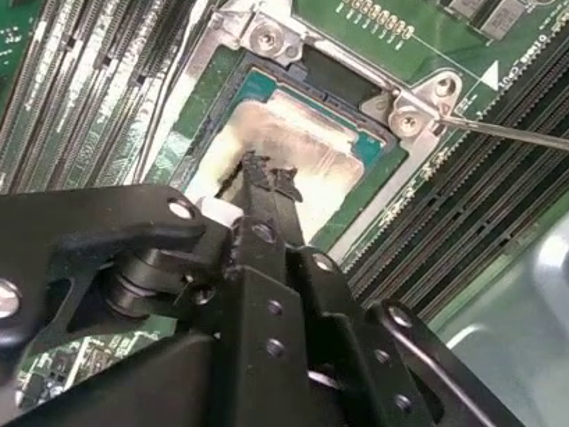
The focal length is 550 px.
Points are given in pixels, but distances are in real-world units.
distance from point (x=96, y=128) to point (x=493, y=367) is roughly 14.7 cm
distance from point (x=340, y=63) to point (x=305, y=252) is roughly 5.5 cm
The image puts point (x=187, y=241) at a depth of 10.6 cm.
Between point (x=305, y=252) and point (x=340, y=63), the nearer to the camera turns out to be point (x=305, y=252).
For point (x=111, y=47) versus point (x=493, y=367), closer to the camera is point (x=111, y=47).
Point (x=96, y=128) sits 15.7 cm from the camera.
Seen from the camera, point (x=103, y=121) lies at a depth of 15.6 cm.
